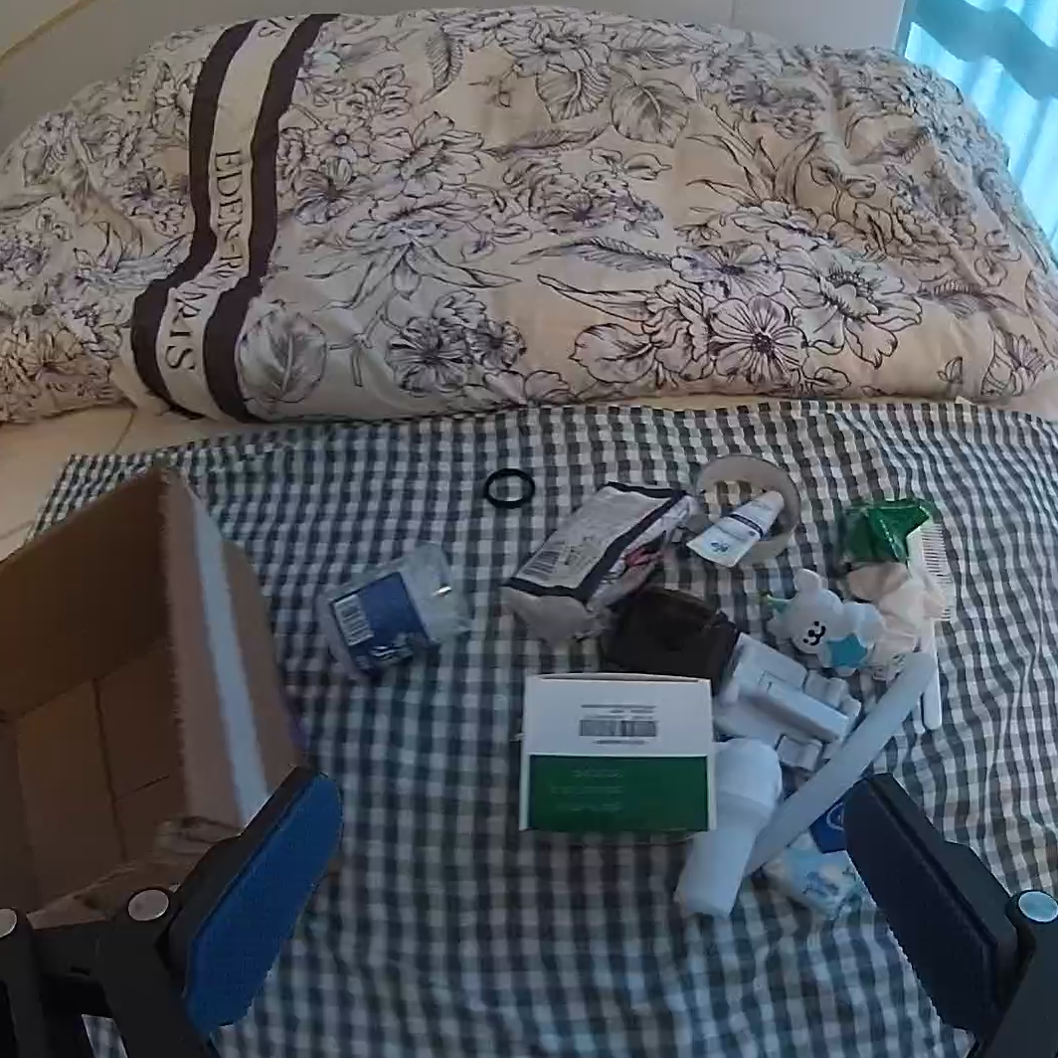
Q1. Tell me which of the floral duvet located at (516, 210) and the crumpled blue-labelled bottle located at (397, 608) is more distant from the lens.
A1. floral duvet

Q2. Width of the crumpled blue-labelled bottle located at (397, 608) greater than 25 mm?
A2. yes

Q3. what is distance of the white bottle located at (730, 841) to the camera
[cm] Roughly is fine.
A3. 29

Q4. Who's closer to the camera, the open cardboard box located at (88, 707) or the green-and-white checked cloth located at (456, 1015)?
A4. green-and-white checked cloth

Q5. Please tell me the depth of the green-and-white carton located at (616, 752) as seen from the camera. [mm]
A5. 269

